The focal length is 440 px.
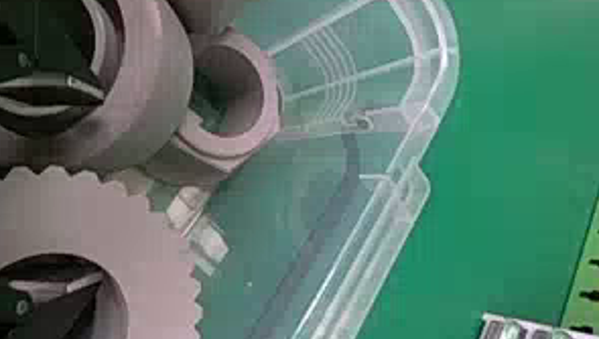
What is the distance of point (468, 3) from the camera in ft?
1.590

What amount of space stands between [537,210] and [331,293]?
45.9 centimetres

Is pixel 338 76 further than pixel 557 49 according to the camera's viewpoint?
No

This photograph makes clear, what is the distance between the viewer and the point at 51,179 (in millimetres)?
134

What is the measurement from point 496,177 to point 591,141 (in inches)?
10.05

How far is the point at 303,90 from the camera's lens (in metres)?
0.286

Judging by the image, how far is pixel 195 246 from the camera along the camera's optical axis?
0.816 feet

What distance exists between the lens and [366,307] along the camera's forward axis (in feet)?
0.570

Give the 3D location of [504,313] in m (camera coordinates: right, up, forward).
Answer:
(0.222, -0.157, 0.474)

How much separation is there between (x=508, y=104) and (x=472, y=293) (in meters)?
0.222

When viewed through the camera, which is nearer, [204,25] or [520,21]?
[204,25]

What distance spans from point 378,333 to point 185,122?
249 millimetres

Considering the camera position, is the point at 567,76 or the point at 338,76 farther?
the point at 567,76

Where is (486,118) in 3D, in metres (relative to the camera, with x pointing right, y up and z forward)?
(0.202, 0.055, 0.483)

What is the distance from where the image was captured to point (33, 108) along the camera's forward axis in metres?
0.159

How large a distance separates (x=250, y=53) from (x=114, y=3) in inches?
3.46

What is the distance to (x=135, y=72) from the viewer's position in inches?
6.32

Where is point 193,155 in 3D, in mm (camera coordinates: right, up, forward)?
(-54, 7, 225)

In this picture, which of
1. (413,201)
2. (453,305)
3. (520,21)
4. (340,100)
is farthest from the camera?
(520,21)

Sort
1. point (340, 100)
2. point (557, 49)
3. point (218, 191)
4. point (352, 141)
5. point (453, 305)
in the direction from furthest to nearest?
1. point (557, 49)
2. point (453, 305)
3. point (218, 191)
4. point (340, 100)
5. point (352, 141)

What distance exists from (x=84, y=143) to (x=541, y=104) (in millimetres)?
553

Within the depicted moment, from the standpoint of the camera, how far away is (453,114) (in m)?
0.450

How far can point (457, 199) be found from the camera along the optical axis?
443 millimetres
